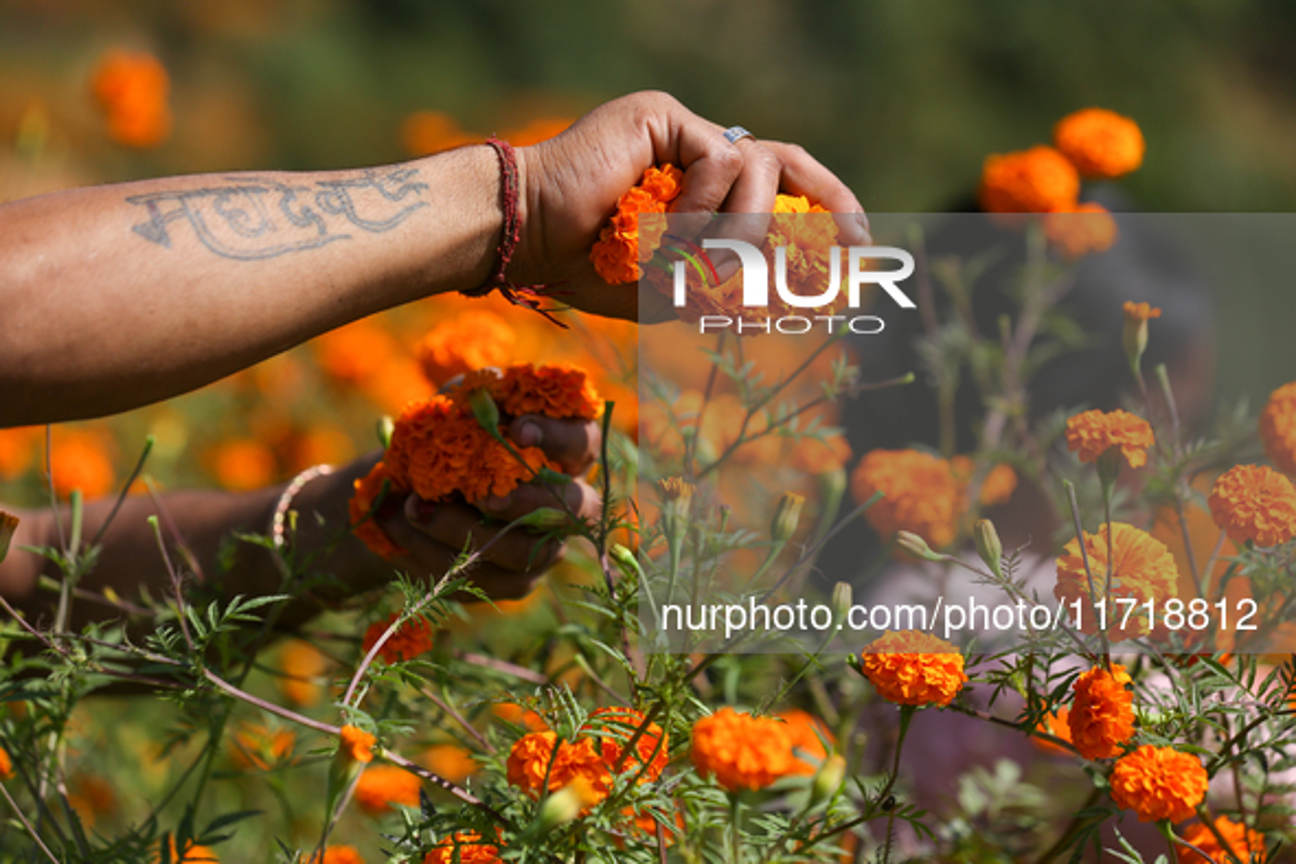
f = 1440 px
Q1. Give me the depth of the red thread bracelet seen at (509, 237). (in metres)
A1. The camera is 0.558 metres from the red thread bracelet seen at (509, 237).

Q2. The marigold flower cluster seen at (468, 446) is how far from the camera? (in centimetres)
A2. Around 55.2 centimetres.

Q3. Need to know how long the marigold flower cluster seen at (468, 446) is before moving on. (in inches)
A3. 4.2 inches or so.

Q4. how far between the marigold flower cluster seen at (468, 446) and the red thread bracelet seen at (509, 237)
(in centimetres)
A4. roughly 8.2 centimetres

